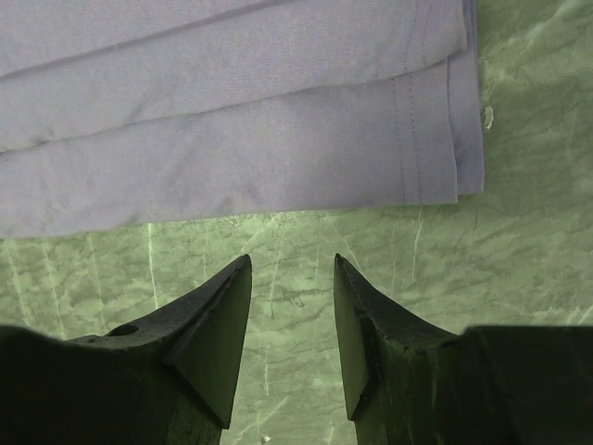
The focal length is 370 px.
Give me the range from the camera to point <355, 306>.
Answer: 93 millimetres
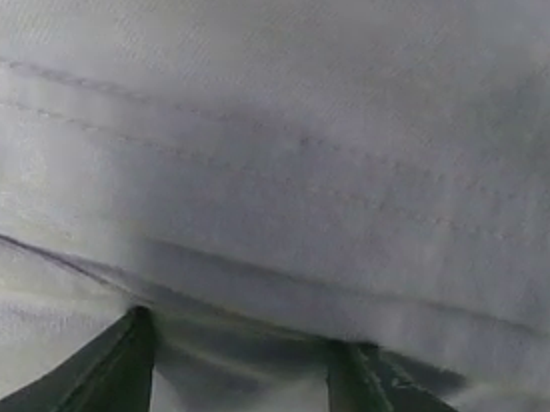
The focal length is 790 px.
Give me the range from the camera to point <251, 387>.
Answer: 147 millimetres
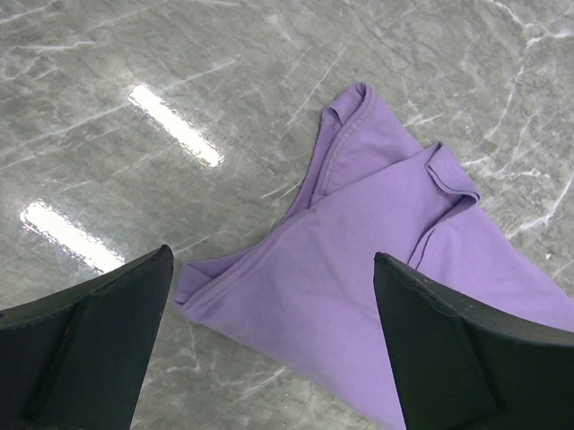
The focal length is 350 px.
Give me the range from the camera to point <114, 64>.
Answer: 230 millimetres
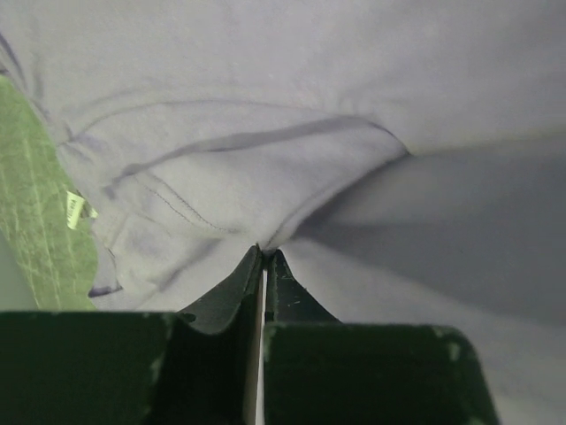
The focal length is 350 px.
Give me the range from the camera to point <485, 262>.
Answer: 126 millimetres
